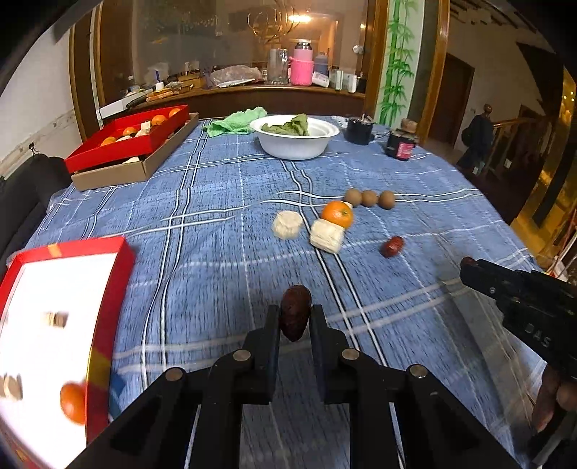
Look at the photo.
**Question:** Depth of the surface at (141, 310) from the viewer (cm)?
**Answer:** 15.3 cm.

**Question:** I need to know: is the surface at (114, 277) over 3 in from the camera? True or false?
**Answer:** True.

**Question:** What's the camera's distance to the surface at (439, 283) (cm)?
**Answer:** 18.7 cm.

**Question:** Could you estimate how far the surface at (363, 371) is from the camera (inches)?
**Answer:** 2.6 in.

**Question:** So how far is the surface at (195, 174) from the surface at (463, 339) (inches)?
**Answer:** 15.6 in.

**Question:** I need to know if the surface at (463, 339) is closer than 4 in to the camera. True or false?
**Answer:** False.

